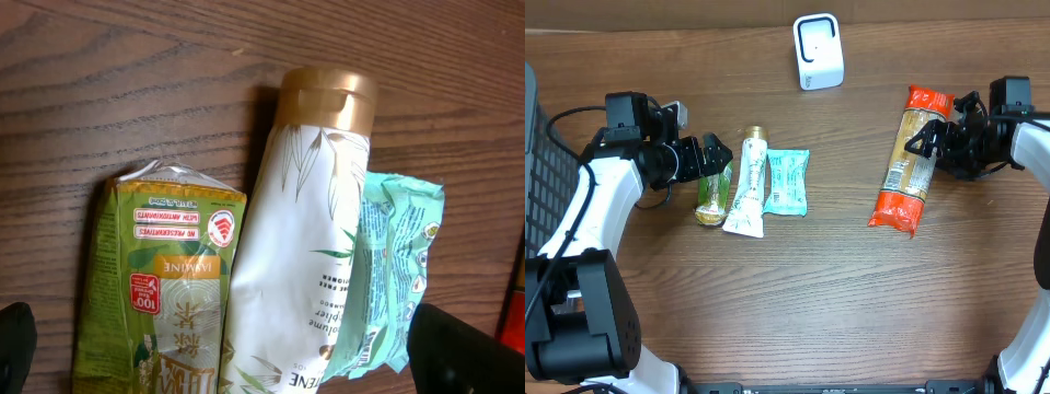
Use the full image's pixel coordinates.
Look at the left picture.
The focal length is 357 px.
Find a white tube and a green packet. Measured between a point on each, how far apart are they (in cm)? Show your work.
White tube: at (302, 241), depth ≈ 16.2 cm
Green packet: at (165, 296), depth ≈ 13.3 cm
Difference across the image ≈ 6.1 cm
Depth difference = 16.2 - 13.3 = 2.9 cm
Distance = sqrt(difference across the image^2 + depth difference^2) = sqrt(6.1^2 + 2.9^2) = 6.8 cm
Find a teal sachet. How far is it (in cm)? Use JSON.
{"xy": [395, 274], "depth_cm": 20.8}
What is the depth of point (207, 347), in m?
0.14
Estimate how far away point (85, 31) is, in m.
0.16
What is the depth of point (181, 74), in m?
0.18
